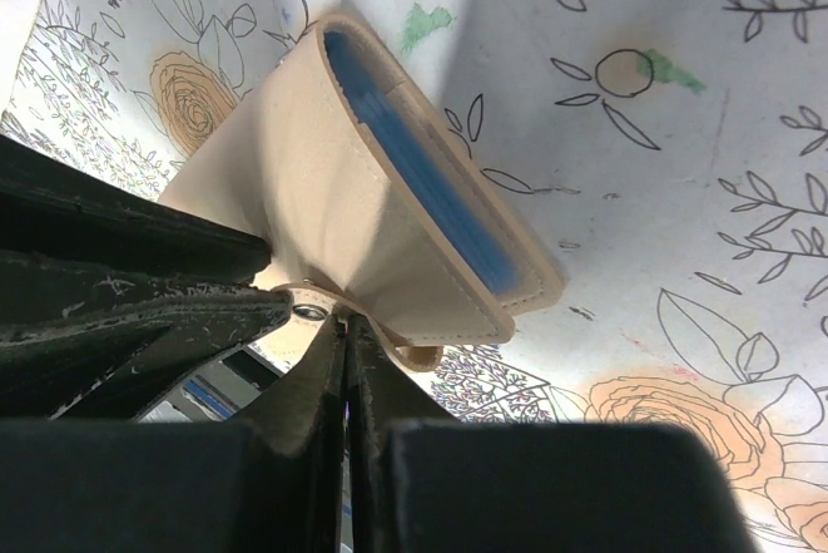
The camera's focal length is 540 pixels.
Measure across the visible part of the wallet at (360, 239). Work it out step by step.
Actual size ≈ 7.3 cm
Edge pixels: (247, 96), (443, 345)
Apparent size = sqrt((443 - 247)^2 + (345 - 96)^2) = 317 px
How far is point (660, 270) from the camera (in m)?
0.102
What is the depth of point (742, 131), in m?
0.080
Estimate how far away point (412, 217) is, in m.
0.106
